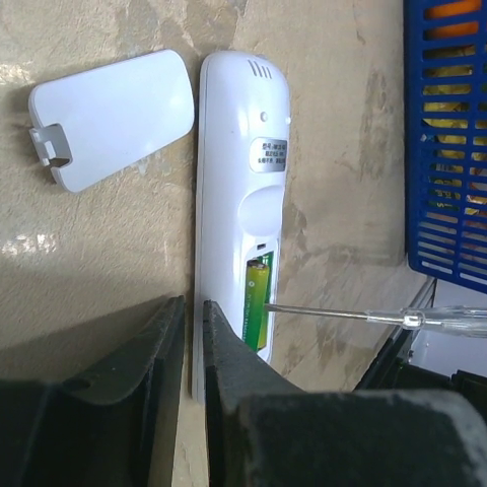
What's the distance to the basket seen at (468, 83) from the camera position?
12.5 inches from the camera.

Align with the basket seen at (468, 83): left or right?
Should be right.

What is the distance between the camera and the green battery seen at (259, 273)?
Close to 6.2 inches.

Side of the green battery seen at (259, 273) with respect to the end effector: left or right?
The answer is right.

